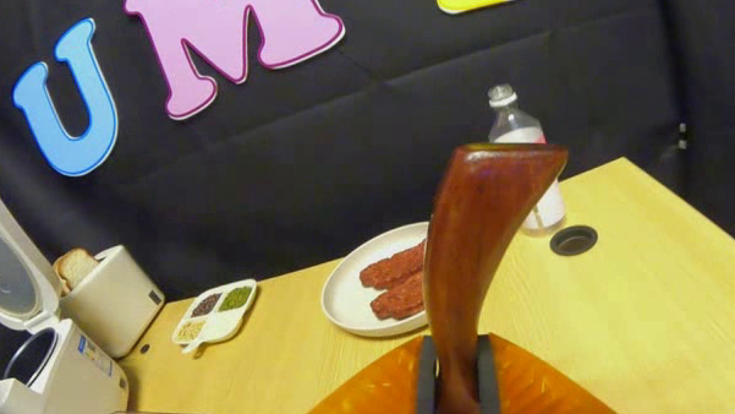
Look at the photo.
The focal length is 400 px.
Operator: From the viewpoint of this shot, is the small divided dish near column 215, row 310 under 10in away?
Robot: No
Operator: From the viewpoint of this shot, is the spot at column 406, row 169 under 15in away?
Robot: No
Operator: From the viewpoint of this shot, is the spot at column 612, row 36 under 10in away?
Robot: No
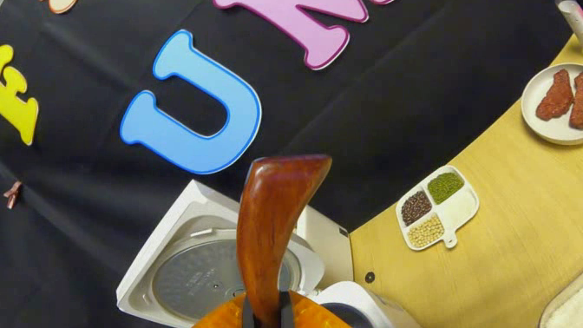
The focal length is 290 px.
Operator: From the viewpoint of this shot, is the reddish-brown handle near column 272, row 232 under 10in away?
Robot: Yes
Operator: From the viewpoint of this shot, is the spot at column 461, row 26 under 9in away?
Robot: No
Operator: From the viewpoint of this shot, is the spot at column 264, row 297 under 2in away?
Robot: No
